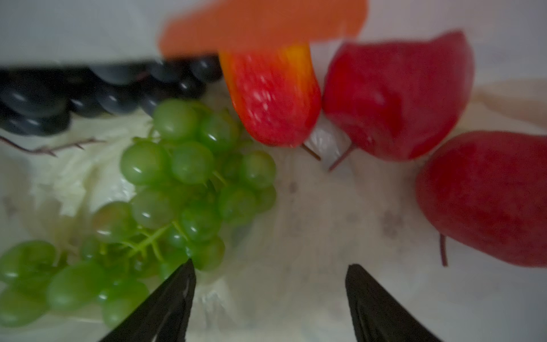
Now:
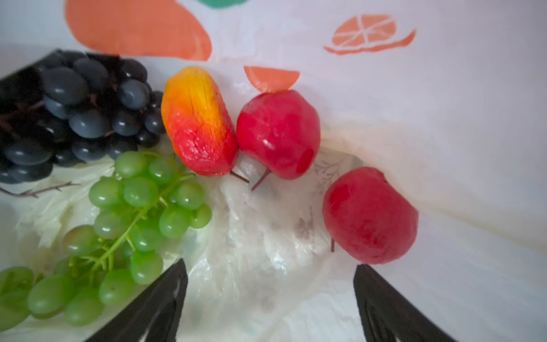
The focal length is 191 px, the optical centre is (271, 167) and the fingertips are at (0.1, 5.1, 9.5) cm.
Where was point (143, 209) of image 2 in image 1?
[194, 186]
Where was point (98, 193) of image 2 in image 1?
[132, 163]
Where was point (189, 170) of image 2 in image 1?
[248, 135]
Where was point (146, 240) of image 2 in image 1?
[199, 227]
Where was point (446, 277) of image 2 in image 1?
out of view
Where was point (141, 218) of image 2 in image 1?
[192, 197]
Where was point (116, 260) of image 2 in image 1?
[163, 249]
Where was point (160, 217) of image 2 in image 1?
[219, 197]
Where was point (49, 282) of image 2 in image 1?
[75, 271]
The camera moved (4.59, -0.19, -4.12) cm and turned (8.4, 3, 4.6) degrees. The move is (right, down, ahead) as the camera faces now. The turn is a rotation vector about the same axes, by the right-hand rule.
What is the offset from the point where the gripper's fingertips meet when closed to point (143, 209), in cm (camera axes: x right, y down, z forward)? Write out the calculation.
In image 1: (194, 186)
Lens distortion: small
Without the rotation = (194, 186) rotated by (-8.4, -3, -4.6) degrees = (183, 223)
Shift in x = 183 - 143 = 40 px
Pixels from centre = 183 - 271 = -88 px
Depth = (focal length * move right - pixels from centre * move ahead) / shift = (191 * 4.59 - (-88) * (-4.12)) / 40 = (876.69 - 362.56) / 40 = 514.13 / 40 = 12.9 cm
Right of the camera ~ -8.7 cm
Down from the camera ~ 2.6 cm
Offset = (right, down, depth) - fingertips = (-8.7, 2.6, 12.9) - (0.1, 5.1, 9.5) = (-8.8, -2.5, 3.4) cm
If I closed now, would that point be between the fingertips? no
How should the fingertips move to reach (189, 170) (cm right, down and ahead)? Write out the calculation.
In image 1: (248, 135)
Lens distortion: small
Without the rotation = (248, 135) rotated by (-8.4, -3, -4.6) degrees = (237, 165)
Shift in x = 237 - 189 = 48 px
Pixels from centre = 237 - 271 = -34 px
Depth = (focal length * move right - pixels from centre * move ahead) / shift = (191 * 4.59 - (-34) * (-4.12)) / 48 = (876.69 - 140.08) / 48 = 736.61 / 48 = 15.3 cm
Right of the camera = (x - centre x) * depth / focal length = (189 - 271) * 15.3 / 191 = -6.6 cm
Down from the camera = (y - centre y) * depth / focal length = (170 - 167) * 15.3 / 191 = 0.2 cm
Offset = (right, down, depth) - fingertips = (-6.6, 0.2, 15.3) - (0.1, 5.1, 9.5) = (-6.7, -4.9, 5.8) cm
If I closed now, would that point be between the fingertips? no
